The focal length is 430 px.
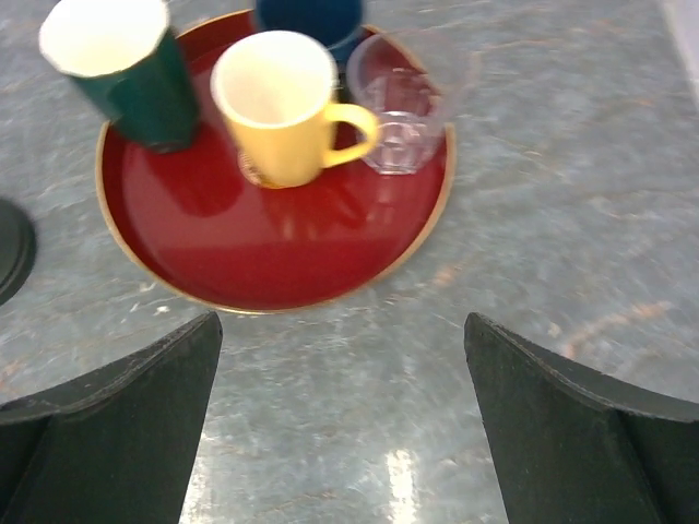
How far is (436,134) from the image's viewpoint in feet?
1.140

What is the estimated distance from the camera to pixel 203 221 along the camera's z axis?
364 millimetres

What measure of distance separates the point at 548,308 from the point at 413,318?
11.0cm

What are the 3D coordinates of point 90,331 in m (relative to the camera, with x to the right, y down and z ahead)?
(-0.205, 0.055, 0.338)

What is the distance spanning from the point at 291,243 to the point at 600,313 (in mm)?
258

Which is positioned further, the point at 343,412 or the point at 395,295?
the point at 395,295

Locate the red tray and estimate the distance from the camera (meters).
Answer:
[289,257], 0.354 meters

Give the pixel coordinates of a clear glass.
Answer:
(402,104)

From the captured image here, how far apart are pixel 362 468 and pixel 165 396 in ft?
0.788

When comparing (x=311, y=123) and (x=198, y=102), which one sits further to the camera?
(x=198, y=102)

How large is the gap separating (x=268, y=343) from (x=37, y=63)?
0.370 metres

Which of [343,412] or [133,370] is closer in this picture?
[133,370]

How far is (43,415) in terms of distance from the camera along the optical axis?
67 mm

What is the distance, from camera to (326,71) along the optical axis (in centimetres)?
28.5

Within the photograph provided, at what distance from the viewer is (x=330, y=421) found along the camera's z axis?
1.038 ft

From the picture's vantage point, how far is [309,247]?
35.7 cm

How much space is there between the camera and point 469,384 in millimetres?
325

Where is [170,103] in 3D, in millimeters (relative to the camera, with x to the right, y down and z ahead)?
(-134, -121, 322)

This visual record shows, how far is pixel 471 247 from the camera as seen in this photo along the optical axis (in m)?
0.361
